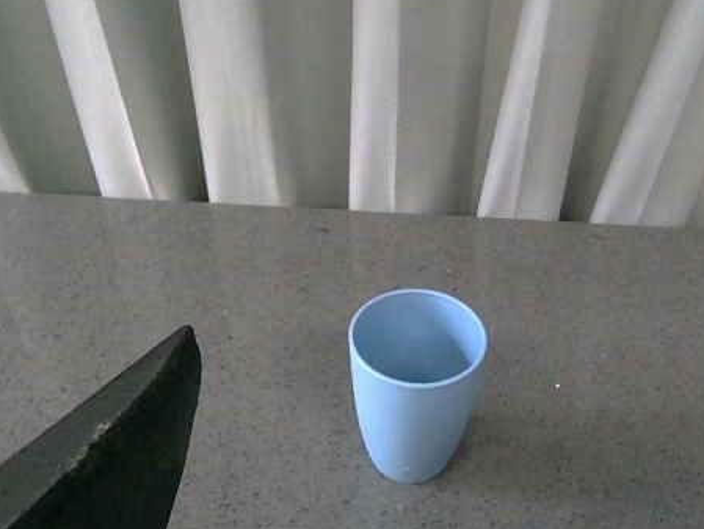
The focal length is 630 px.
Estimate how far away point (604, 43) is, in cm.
56.7
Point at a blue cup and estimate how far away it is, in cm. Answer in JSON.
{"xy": [416, 341], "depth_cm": 40.2}
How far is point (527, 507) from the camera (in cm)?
37.9
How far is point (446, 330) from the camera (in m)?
0.39
